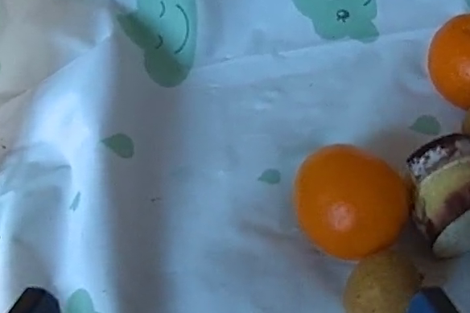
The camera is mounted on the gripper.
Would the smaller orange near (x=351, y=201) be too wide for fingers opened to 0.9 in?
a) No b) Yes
b) Yes
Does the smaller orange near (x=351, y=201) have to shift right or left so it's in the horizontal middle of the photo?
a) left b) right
a) left
